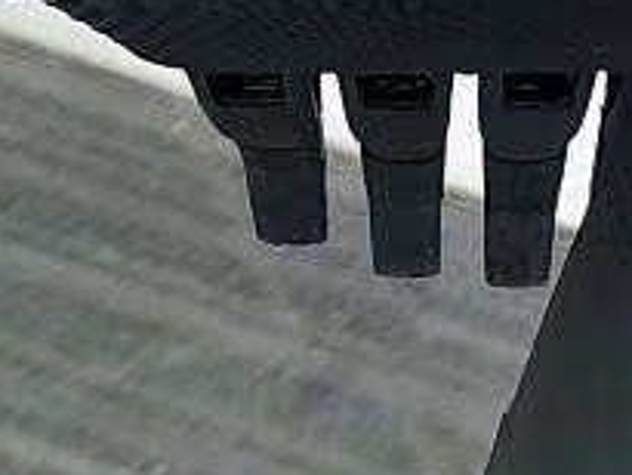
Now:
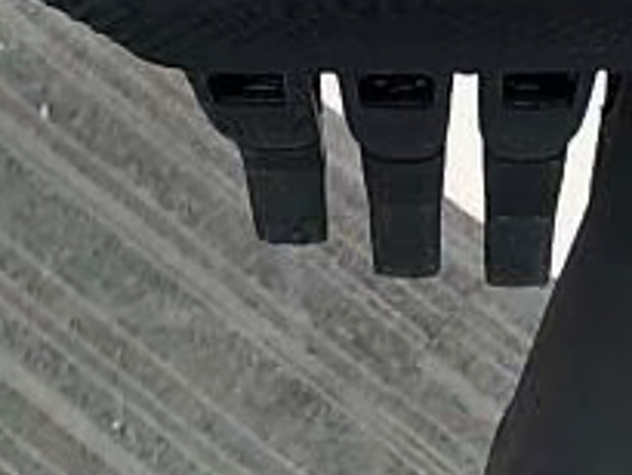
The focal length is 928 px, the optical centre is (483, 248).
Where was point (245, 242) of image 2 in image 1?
[224, 262]
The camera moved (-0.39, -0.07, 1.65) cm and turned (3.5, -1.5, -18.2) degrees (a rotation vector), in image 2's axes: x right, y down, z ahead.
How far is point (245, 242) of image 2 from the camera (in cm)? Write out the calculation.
Same point in image 1: (224, 262)
Lens distortion: small
With the camera's turn undone = (224, 262) rotated by (-3.5, 1.5, 18.2) degrees = (249, 240)
Disparity in x = 249 - 245 = 4 px, too small to triangulate
Depth by eye ≈ 60.5 cm
